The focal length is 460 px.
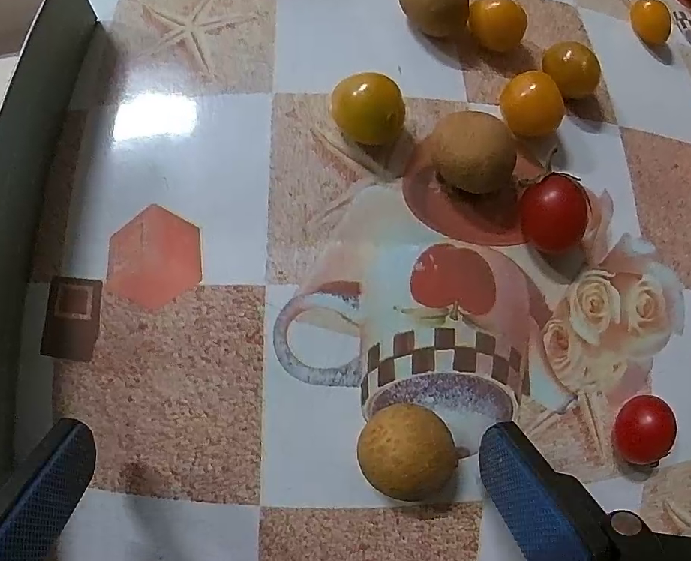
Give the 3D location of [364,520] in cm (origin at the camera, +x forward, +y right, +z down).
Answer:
(11.9, 0.7, 6.7)

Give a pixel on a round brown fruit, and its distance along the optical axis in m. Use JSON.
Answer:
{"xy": [405, 450], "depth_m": 0.107}

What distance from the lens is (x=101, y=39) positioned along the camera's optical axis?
5.57 inches

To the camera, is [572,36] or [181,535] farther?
[572,36]

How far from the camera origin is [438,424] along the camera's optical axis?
11.3 centimetres

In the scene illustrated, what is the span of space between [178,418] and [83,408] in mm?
30

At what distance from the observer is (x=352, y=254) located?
0.132 m

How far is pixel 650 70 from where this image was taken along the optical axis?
0.524 feet

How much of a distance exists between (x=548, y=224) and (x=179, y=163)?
11.2 cm

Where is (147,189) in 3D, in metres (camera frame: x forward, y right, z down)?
(0.131, -0.060, -0.029)

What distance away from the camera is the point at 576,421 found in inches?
5.05

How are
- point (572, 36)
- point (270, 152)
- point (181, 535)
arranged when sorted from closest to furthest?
point (181, 535)
point (270, 152)
point (572, 36)

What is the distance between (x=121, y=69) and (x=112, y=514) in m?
0.149

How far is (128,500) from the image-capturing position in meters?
0.113

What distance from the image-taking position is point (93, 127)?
13.4 centimetres

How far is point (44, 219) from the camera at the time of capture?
127 mm

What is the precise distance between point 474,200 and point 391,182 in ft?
0.088

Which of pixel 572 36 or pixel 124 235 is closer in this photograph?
pixel 124 235
